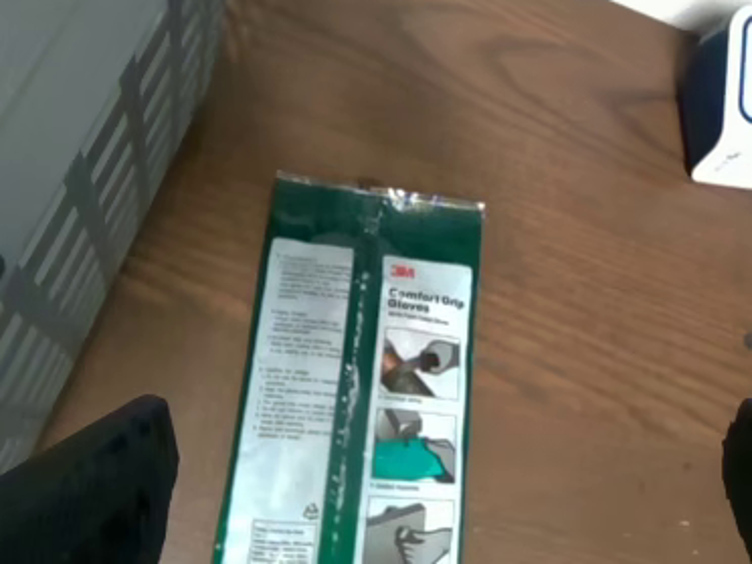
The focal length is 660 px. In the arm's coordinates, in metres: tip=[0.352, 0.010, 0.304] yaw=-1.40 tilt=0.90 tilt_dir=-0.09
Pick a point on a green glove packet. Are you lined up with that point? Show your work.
Green glove packet: at (370, 383)
Spot straight below the gripper: (270, 469)
Offset right in the image ≈ 0.055 m
Offset up in the image ≈ 0.050 m
Image right, in the arm's axes = (cos(yaw), sin(yaw)) = (cos(-1.40), sin(-1.40)) = (0.170, -0.985)
Image up, in the arm's axes = (-sin(yaw), cos(yaw)) = (0.985, 0.170)
Move = offset right · image right + offset up · image up = 0.055 · (0.170, -0.985) + 0.050 · (0.985, 0.170) = (0.059, -0.046) m
Goal = tip + move = (0.352, 0.010) + (0.059, -0.046) = (0.411, -0.036) m
Distance to move = √(0.059² + (-0.046)²) = 0.075 m
Lined up (within 0.02 m)? 0.075 ≥ 0.02, so no
